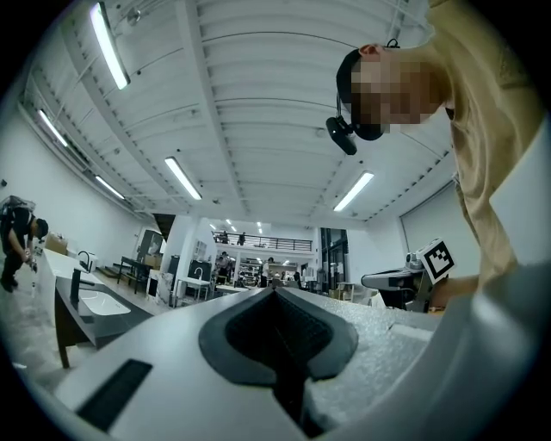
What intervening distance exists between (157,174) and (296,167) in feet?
9.868

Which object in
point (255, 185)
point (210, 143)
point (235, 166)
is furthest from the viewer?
point (255, 185)

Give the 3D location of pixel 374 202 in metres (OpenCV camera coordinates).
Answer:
(2.506, -0.457, 2.764)

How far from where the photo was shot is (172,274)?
2782 millimetres

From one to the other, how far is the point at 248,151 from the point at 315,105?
113.4 cm

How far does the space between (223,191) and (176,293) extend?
2.816 m

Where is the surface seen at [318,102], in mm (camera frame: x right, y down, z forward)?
(485, -1328, 1115)

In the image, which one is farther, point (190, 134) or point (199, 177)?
point (199, 177)

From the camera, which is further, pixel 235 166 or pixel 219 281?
pixel 219 281

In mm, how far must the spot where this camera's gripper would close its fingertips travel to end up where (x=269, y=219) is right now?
3598

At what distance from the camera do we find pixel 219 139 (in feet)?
4.849

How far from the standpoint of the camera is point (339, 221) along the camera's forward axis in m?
3.679

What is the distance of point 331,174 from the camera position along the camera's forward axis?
214.4cm

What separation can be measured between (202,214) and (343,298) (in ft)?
16.723

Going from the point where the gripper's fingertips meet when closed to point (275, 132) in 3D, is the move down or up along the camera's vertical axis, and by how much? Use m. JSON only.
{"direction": "up", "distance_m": 1.234}

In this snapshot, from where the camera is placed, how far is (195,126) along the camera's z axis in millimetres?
1399

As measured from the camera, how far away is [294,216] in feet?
12.206

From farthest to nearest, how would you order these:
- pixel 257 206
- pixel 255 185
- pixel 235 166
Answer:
pixel 257 206 > pixel 255 185 > pixel 235 166

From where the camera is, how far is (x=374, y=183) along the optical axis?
7.167ft

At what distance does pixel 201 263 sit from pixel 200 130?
3153mm

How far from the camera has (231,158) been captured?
6.488 feet

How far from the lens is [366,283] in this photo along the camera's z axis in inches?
9.37

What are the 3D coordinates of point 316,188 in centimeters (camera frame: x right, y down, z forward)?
(84.7, -67.2, 253.6)

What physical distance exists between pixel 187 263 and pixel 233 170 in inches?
107.42

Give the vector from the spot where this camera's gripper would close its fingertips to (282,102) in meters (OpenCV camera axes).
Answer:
(0.081, -1.390, 1.040)

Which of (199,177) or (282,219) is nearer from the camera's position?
(199,177)

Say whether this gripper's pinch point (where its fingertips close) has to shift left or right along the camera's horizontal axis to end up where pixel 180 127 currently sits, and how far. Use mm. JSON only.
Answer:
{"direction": "left", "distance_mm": 1376}
